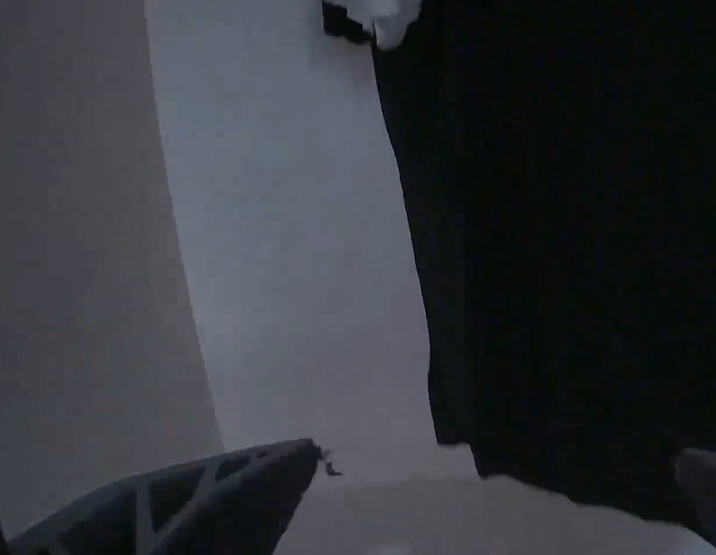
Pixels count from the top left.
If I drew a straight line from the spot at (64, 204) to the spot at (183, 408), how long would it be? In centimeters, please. approximately 25.8 centimetres
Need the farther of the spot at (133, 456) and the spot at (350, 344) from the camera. the spot at (350, 344)
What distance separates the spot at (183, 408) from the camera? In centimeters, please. approximately 66.3 centimetres
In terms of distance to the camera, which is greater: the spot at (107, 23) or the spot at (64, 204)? the spot at (107, 23)
